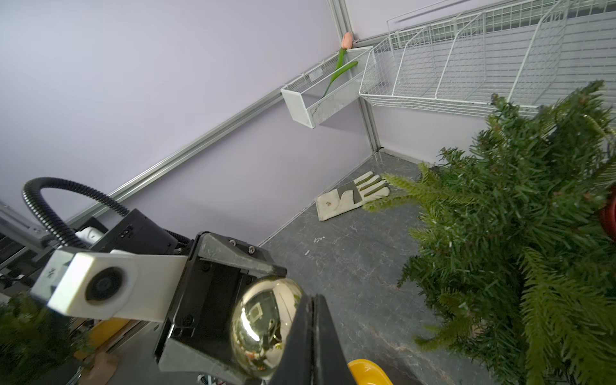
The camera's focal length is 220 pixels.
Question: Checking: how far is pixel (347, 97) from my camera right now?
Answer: About 655 millimeters.

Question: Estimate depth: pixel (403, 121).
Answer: About 736 millimeters.

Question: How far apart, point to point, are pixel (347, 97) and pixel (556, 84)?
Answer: About 430 millimeters.

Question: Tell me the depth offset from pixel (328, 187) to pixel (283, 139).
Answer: About -143 millimeters.

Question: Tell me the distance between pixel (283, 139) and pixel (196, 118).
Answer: About 269 millimeters.

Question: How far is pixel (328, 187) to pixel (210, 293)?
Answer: About 734 millimeters.

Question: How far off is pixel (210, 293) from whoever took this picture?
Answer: About 179 millimeters.

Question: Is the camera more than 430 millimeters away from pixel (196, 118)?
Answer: Yes.

